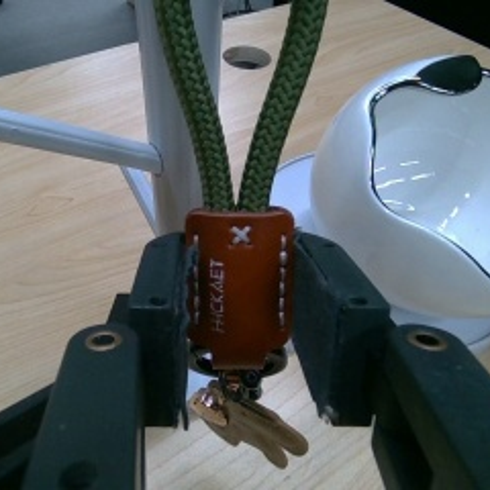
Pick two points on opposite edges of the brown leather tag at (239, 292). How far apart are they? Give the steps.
Actual size ≈ 3.2 cm
Edge pixels: (239, 213), (239, 368)
Apparent size = 368 - 213 = 155 px
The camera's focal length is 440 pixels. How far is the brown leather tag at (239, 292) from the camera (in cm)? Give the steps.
Depth = focal length · actual size / apparent size = 440 · 3.2 / 155 = 9.1 cm
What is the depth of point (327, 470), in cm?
19.9
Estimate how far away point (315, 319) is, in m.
0.085
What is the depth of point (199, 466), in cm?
19.9
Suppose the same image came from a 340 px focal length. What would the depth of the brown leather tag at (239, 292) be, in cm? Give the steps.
Depth = focal length · actual size / apparent size = 340 · 3.2 / 155 = 7.0 cm
